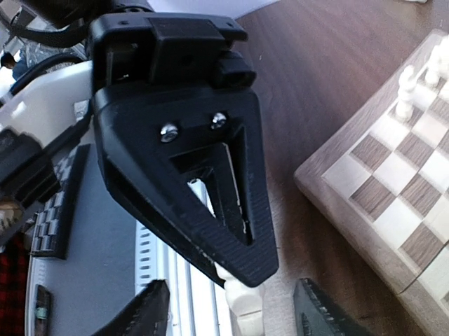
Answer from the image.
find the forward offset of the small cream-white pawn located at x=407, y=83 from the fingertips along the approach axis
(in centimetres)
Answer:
9.9 centimetres forward.
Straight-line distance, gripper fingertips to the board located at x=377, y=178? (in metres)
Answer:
The board located at x=377, y=178 is 0.155 metres away.
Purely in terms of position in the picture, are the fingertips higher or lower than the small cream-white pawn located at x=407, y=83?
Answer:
In the picture, the fingertips appear lower than the small cream-white pawn located at x=407, y=83.
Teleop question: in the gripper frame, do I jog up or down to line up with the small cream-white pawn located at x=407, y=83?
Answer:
It's up.
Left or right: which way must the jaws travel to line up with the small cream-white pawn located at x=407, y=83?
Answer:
Right, I think.
